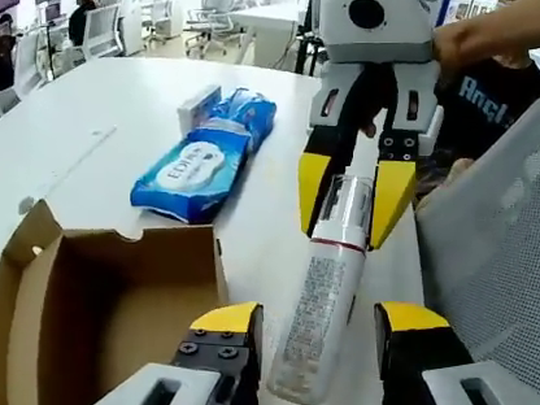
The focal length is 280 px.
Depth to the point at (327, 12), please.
5.5 in.
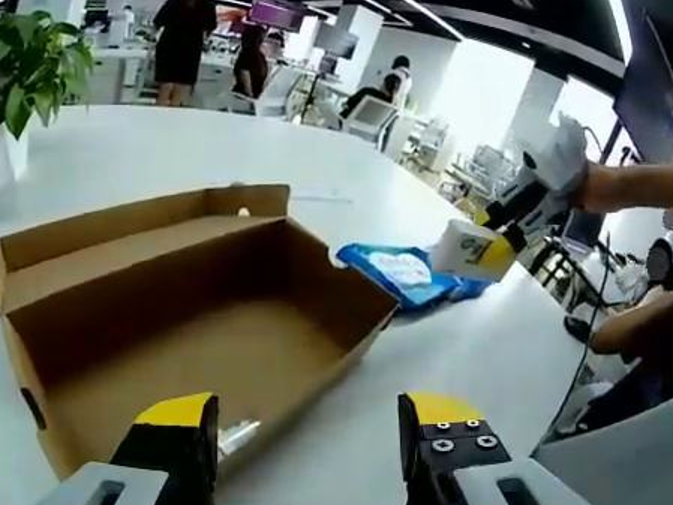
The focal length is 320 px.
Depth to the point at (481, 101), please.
177.3 in.
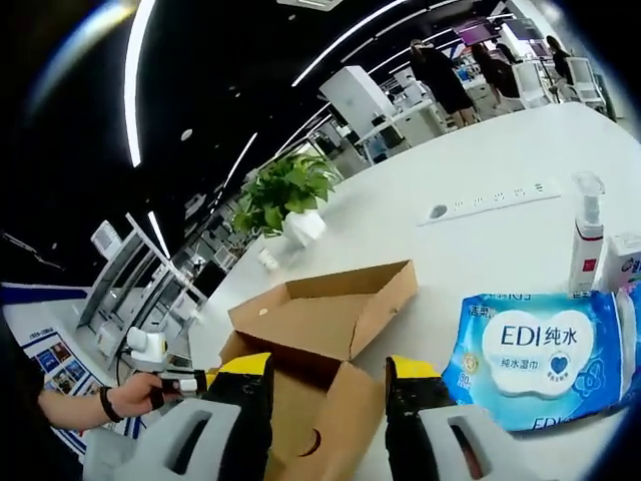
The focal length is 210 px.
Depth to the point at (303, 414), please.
8.9 in.
